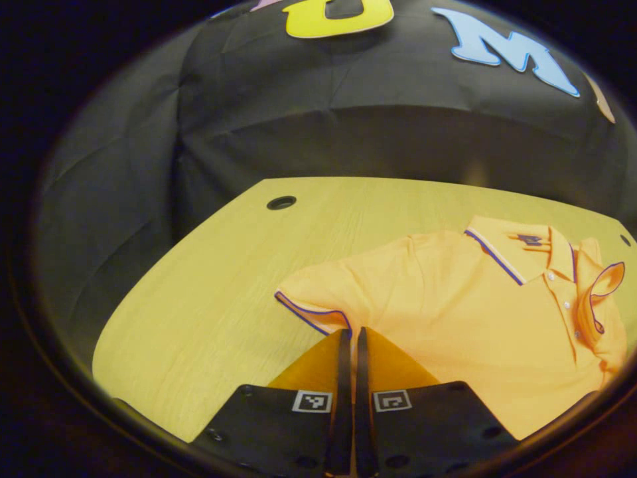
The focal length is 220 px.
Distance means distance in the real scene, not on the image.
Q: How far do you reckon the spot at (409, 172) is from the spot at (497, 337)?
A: 0.434m
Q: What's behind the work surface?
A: A dark, creased covering with colourful cut-out letters on it.
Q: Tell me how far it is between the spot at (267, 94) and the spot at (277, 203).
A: 0.405m
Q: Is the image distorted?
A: Yes, it has a strong fisheye curve with dark, vignetted edges.
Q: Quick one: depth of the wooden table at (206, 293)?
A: 0.224m
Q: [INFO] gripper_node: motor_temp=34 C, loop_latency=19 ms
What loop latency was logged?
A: 19 ms
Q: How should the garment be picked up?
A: Pinch a fabric edge gently and lift slowly.
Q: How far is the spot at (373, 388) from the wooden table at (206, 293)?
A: 0.221m
